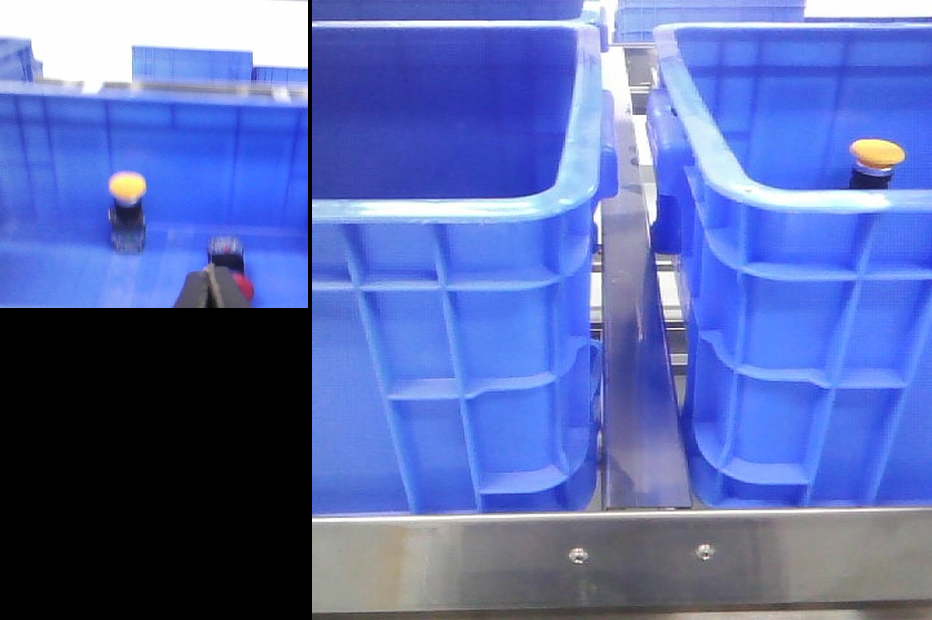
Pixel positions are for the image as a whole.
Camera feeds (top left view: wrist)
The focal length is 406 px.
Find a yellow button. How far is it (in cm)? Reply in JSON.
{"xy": [127, 188], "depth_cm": 41.7}
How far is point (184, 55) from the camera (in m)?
1.39
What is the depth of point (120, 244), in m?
0.44
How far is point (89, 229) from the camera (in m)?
0.48
